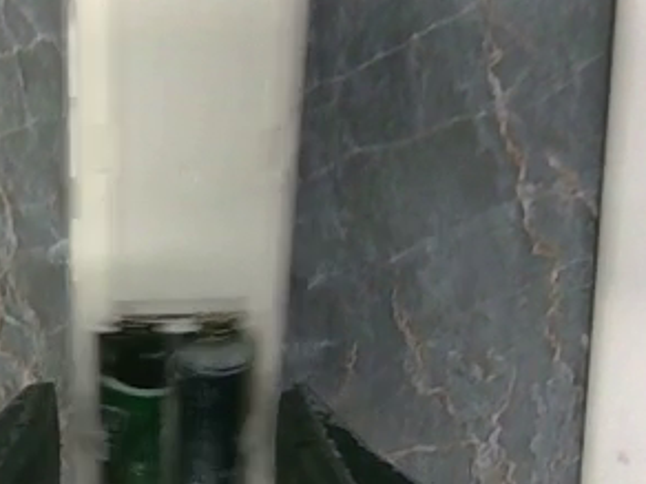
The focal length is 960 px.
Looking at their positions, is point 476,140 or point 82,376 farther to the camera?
point 476,140

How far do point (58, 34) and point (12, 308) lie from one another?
0.044 meters

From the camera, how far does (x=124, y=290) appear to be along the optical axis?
0.421ft

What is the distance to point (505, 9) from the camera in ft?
0.501

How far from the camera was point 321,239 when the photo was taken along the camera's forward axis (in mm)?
159

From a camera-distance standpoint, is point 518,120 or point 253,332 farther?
point 518,120

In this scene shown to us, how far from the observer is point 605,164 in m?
0.165

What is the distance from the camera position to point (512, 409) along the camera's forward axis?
0.181 meters

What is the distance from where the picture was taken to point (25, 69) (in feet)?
0.448

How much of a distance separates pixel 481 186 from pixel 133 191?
0.208 feet

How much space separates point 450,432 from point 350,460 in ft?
0.243

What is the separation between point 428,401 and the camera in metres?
0.175

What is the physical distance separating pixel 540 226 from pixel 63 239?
0.080m

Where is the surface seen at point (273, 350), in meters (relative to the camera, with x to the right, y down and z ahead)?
(-0.008, 0.016, 0.139)

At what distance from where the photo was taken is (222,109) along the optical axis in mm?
122

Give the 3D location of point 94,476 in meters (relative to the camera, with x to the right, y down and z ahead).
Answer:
(-0.035, 0.035, 0.139)

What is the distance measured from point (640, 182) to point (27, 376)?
105 millimetres

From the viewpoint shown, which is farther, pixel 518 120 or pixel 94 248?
pixel 518 120

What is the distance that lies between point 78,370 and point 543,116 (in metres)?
0.084

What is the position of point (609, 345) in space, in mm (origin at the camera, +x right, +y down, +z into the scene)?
(49, 19, 177)

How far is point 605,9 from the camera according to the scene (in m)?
0.157
